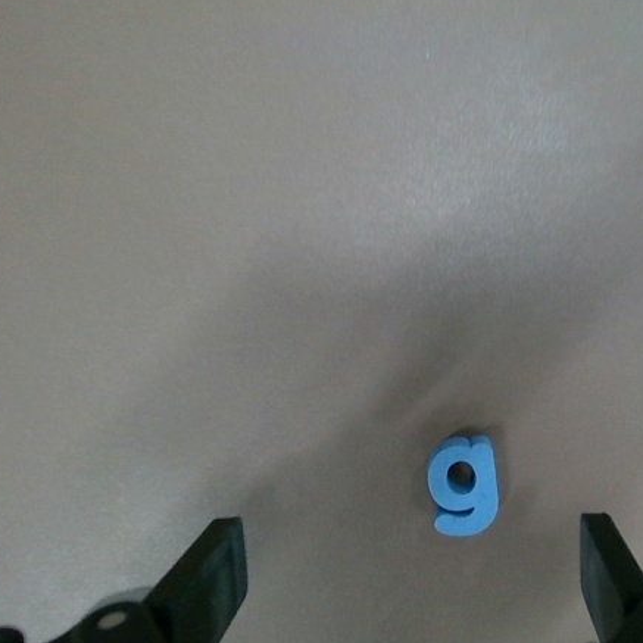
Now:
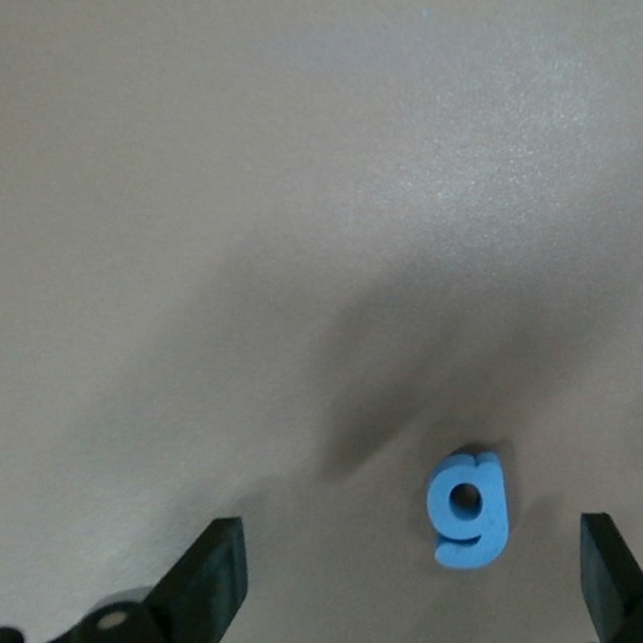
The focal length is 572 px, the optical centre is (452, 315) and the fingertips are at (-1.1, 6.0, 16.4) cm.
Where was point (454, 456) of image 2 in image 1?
[451, 439]
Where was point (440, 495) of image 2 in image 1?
[439, 472]
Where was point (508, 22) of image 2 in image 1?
[499, 64]
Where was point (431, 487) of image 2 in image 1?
[431, 466]
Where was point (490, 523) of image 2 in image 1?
[482, 496]
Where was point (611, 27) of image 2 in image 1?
[587, 67]
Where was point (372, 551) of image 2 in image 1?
[379, 521]
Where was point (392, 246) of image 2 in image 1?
[398, 255]
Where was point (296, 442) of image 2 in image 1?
[314, 425]
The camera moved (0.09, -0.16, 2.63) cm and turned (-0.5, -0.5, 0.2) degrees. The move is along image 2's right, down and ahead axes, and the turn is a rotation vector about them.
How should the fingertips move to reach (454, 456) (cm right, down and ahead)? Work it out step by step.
Match in image 1: (451, 439)
Lens distortion: small
Corrected for the turn = (451, 439) rotated by (0.5, 0.5, -0.2) degrees = (456, 434)
Disparity in y = 434 - 456 = -22 px
Pixels from centre = 434 - 315 = 119 px
Depth = (focal length * move down - pixels from centre * move ahead) / disparity = (572 * (-0.16) - 119 * 2.63) / (-22) = (-91.52 - 312.97) / (-22) = -404.49 / (-22) = 18.4 cm
Right of the camera = (x - centre x) * depth / focal length = (454 - 452) * 18.4 / 572 = 0.1 cm
Down from the camera = (y - centre y) * depth / focal length = (456 - 315) * 18.4 / 572 = 4.5 cm
Offset = (right, down, depth) - fingertips = (0.1, 4.5, 18.4) - (-1.1, 6.0, 16.4) = (1.2, -1.5, 2.0) cm
Between the fingers? no
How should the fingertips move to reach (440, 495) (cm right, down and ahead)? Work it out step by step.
Match in image 1: (439, 472)
Lens distortion: small
Corrected for the turn = (439, 472) rotated by (0.5, 0.5, -0.2) degrees = (445, 467)
Disparity in y = 467 - 495 = -28 px
Pixels from centre = 467 - 315 = 152 px
Depth = (focal length * move down - pixels from centre * move ahead) / disparity = (572 * (-0.16) - 152 * 2.63) / (-28) = (-91.52 - 399.76) / (-28) = -491.28 / (-28) = 17.5 cm
Right of the camera = (x - centre x) * depth / focal length = (440 - 452) * 17.5 / 572 = -0.4 cm
Down from the camera = (y - centre y) * depth / focal length = (495 - 315) * 17.5 / 572 = 5.5 cm
Offset = (right, down, depth) - fingertips = (-0.4, 5.5, 17.5) - (-1.1, 6.0, 16.4) = (0.7, -0.5, 1.1) cm
Between the fingers? maybe
